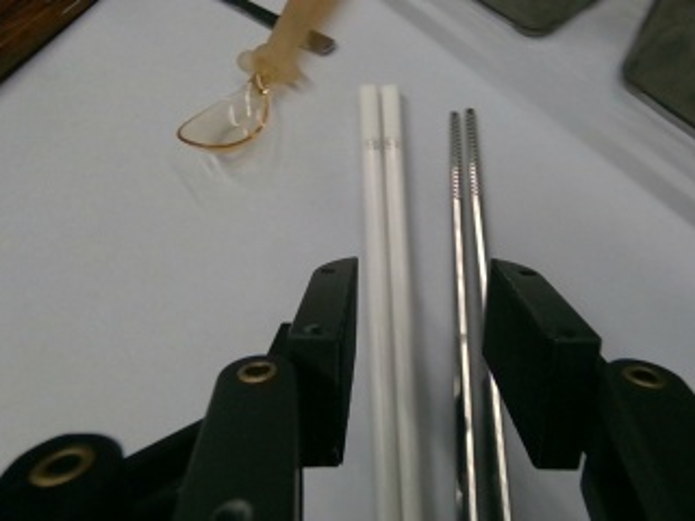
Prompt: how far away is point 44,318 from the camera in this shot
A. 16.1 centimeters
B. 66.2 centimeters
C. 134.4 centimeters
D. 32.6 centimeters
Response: A.

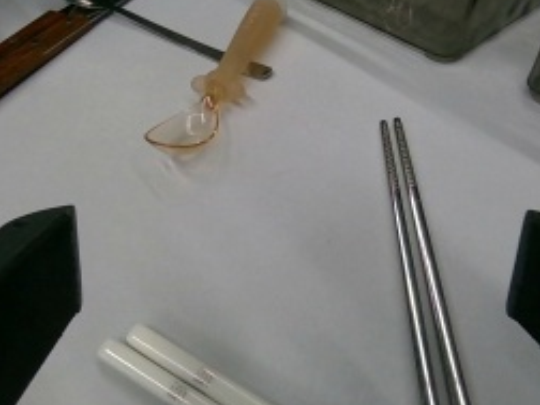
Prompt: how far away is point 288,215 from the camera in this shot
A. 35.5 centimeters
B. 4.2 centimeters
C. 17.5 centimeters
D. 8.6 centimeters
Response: C.

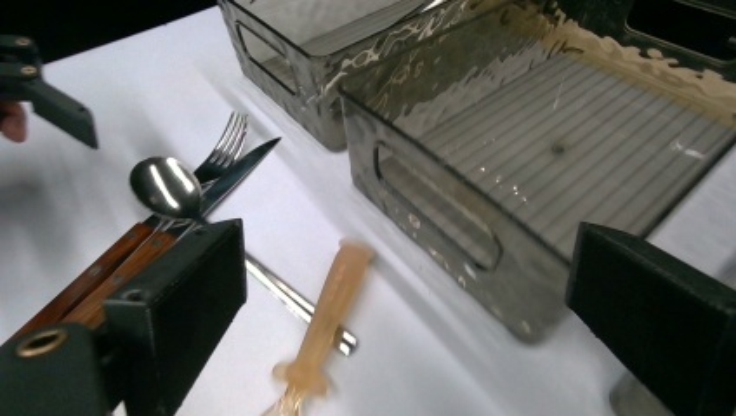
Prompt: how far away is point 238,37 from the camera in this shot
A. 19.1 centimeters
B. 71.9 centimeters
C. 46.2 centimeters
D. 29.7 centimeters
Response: D.

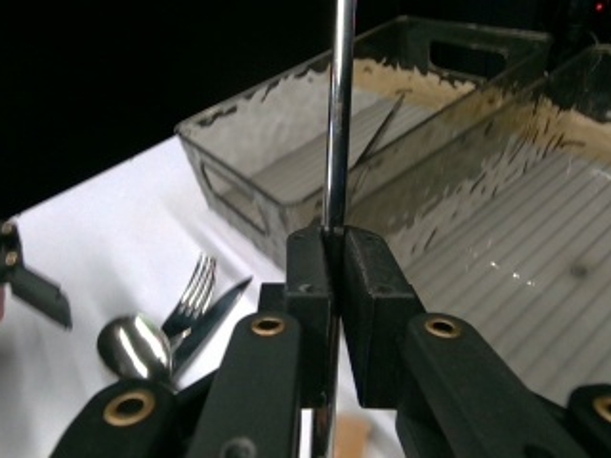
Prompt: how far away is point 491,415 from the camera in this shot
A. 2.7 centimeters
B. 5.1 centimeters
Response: B.

